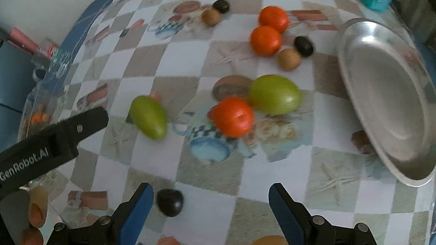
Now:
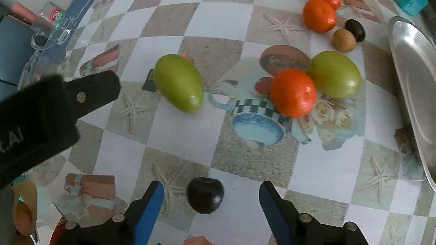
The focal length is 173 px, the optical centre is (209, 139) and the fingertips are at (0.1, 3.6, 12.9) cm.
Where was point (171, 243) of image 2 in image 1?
[148, 242]
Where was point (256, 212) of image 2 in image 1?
[212, 216]
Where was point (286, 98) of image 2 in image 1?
[225, 124]
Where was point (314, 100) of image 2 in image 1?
[252, 121]
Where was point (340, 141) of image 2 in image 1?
[285, 153]
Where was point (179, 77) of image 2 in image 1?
[147, 114]
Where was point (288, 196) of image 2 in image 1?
[239, 203]
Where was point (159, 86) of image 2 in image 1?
[135, 120]
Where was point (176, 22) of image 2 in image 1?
[149, 64]
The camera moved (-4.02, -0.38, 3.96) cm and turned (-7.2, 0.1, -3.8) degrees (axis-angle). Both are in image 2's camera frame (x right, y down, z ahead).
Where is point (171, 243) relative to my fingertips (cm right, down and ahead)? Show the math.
Same point in image 1: (148, 242)
Lens distortion: too large to triangulate
Depth by eye ≈ 13.9 cm
Right of the camera ≈ -3.6 cm
Down from the camera ≈ 9.8 cm
Offset = (right, down, depth) - fingertips = (-3.6, 9.8, 13.9) - (0.1, 3.6, 12.9) = (-3.7, 6.2, 1.0) cm
Between the fingers? no
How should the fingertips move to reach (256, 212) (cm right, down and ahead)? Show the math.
Same point in image 1: (212, 216)
Lens distortion: small
Corrected for the turn = (212, 216) rotated by (7.2, -0.1, 3.8) degrees = (207, 191)
Shift in x = 207 - 256 = -49 px
Pixels from centre = 207 - 209 = -2 px
Depth = (focal length · move right - pixels from centre · move ahead) / shift = (173 · (-4.02) - (-2) · 3.96) / (-49) = (-695.46 - (-7.92)) / (-49) = -687.54 / (-49) = 14.0 cm
Right of the camera ≈ 4.1 cm
Down from the camera ≈ 6.5 cm
Offset = (right, down, depth) - fingertips = (4.1, 6.5, 14.0) - (0.1, 3.6, 12.9) = (4.0, 2.9, 1.1) cm
Between the fingers? no
